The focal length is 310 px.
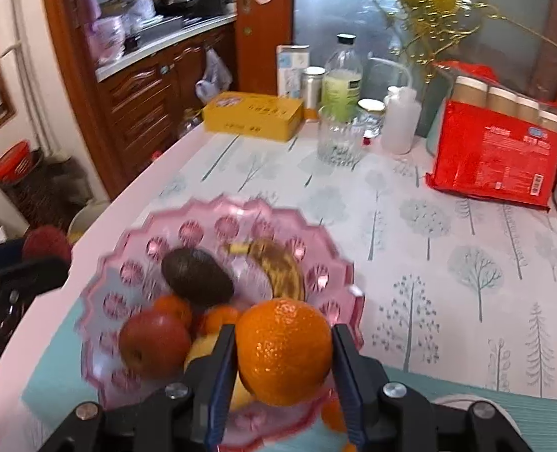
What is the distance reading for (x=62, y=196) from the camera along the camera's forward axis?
3.821 feet

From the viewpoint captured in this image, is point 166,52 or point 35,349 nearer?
point 35,349

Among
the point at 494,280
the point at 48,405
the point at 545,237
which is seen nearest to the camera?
the point at 48,405

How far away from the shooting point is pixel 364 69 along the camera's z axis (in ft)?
1.888

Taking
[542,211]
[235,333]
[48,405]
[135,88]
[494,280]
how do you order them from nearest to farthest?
[235,333], [48,405], [494,280], [542,211], [135,88]

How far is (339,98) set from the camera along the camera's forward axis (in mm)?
534

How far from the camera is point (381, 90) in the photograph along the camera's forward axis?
589 millimetres

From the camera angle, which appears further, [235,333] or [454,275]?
[454,275]

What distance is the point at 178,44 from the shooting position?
4.461 feet

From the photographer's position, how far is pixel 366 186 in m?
0.477

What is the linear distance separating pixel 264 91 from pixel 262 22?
18.0cm

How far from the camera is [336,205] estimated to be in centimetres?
44.6

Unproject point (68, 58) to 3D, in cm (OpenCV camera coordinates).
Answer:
(-73.8, -61.2, 77.6)

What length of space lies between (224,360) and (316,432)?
215mm

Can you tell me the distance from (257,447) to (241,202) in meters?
0.259

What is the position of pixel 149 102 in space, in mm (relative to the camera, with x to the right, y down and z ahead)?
(-637, -625, 1342)

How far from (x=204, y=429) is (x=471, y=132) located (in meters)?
0.510

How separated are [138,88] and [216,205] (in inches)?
48.40

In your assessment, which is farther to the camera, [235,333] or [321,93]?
[321,93]

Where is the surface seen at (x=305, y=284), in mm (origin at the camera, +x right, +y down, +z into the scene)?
(28, 61, 315)

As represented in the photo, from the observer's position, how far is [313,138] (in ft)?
1.892

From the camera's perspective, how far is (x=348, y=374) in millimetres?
86

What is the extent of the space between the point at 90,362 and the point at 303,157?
0.450 meters
